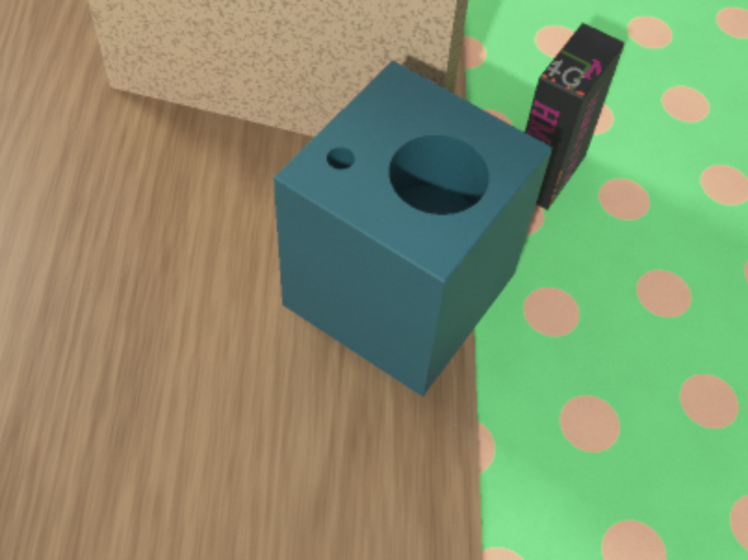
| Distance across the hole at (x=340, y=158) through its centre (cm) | 0.9 |
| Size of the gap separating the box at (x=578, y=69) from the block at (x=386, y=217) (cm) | 3.3 |
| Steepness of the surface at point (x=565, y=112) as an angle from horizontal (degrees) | 90 |
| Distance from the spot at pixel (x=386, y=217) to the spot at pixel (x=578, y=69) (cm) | 10.0 |
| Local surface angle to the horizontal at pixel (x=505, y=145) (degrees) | 0 |
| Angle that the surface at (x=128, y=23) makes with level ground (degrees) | 90 |
